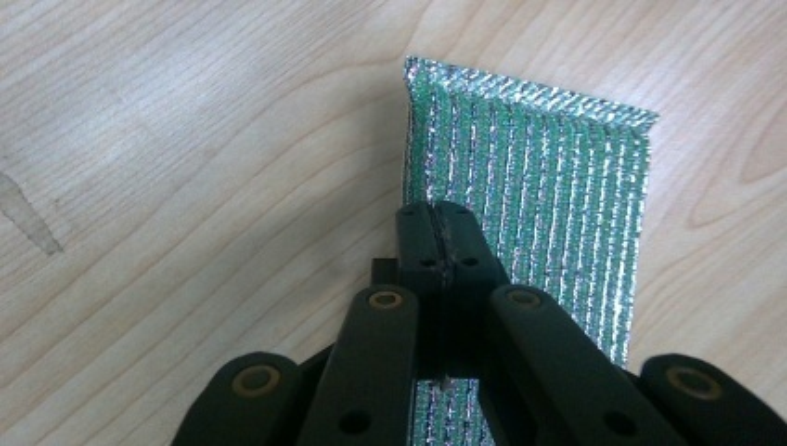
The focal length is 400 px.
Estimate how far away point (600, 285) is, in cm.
13.2
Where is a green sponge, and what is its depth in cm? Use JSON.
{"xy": [528, 151], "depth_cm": 12.2}
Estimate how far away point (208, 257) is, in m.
0.129
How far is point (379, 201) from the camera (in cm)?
13.5
